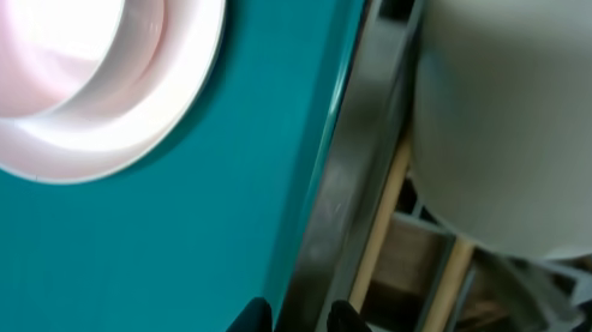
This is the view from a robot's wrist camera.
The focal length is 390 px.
Prompt: How far should the fingers shift up or down, in the wrist frame, to be in line with the pink plate at pixel (160, 120) (millimetres)?
Response: Up by 17 mm.

Prompt: How far should the fingers shift up or down, in the wrist frame, to be in line with the pink bowl at pixel (63, 24)?
[A] up by 60 mm [B] down by 60 mm
Response: A

Prompt: Looking at the image, how far left or right of the fingertips is the teal serving tray at pixel (97, 277)?
[A] right by 117 mm [B] left by 117 mm
Response: B

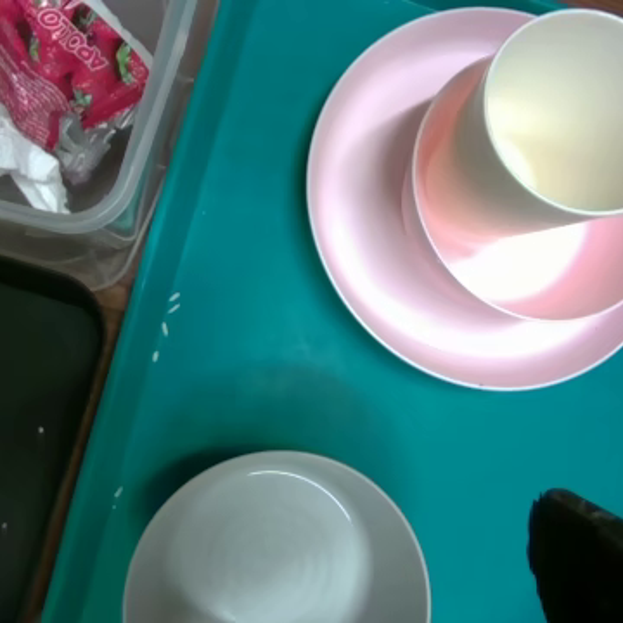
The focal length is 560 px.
Prompt: How far should the fingers shift up or down, in the wrist frame, to be in line with the white cup?
[A] down by 45 mm [B] up by 45 mm
Response: B

Prompt: How far should the fingers shift up or down, in the wrist frame, to be in line with the white bowl at pixel (277, 540)?
[A] down by 138 mm [B] up by 138 mm
Response: A

Prompt: Looking at the image, how far left or right of the fingertips is the pink plate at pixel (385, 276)?
[A] right by 57 mm [B] left by 57 mm
Response: A

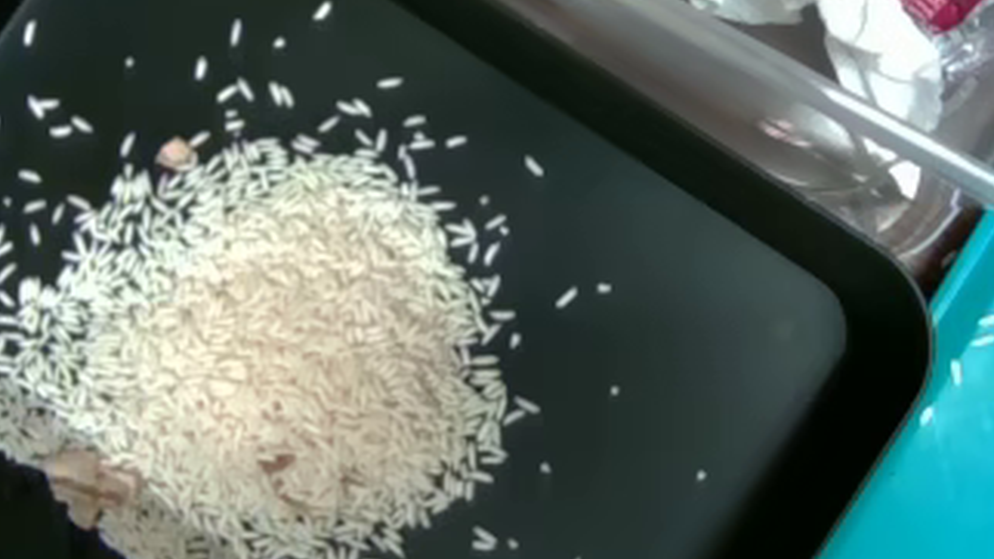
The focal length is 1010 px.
Prompt: Looking at the image, how far left or right of the fingertips is the rice at pixel (251, 353)?
[A] right by 80 mm [B] left by 80 mm
Response: B

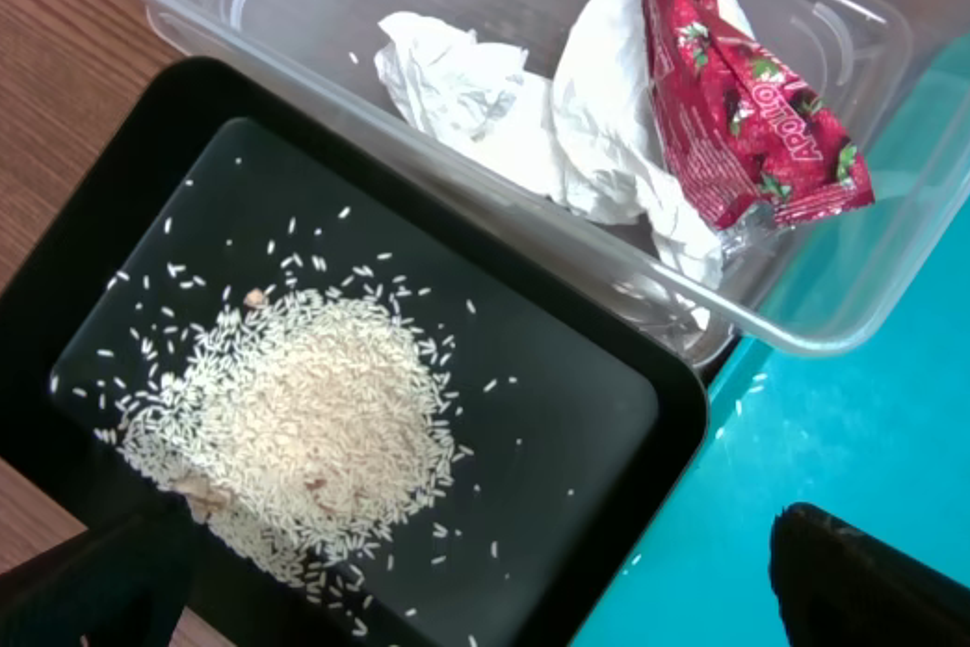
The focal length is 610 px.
Prompt: Looking at the image, how far left or right of the fingertips is the crumpled red snack wrapper at pixel (749, 116)?
[A] right by 92 mm [B] left by 92 mm
Response: A

